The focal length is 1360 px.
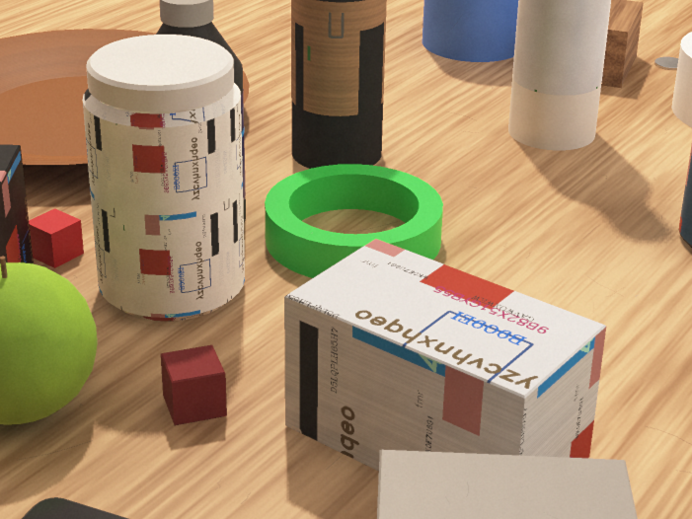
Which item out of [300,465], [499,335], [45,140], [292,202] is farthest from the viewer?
[45,140]

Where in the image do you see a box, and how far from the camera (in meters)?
(435, 362), 0.565 meters

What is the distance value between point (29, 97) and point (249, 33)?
20.9cm

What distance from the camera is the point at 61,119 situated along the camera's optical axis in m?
0.936

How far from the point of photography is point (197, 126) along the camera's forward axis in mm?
666

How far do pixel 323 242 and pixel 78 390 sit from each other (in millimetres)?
176

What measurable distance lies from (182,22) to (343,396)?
0.252 meters

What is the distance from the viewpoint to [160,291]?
0.706 m

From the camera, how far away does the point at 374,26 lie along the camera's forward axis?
841 mm

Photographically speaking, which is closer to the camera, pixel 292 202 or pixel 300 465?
pixel 300 465

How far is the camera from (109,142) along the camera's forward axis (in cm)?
67.2

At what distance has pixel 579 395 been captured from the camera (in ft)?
1.938

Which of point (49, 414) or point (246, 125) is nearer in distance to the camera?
point (49, 414)

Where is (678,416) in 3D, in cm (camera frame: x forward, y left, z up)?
(65.5, -16.0, -7.6)

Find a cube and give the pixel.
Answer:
[55, 238]

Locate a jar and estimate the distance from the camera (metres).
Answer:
[165, 175], 0.673 metres

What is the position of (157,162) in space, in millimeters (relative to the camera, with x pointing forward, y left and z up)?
(669, 93, 48)

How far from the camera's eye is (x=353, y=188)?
0.830 meters

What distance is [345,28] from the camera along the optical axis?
2.729ft

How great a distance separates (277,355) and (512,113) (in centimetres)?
31.2
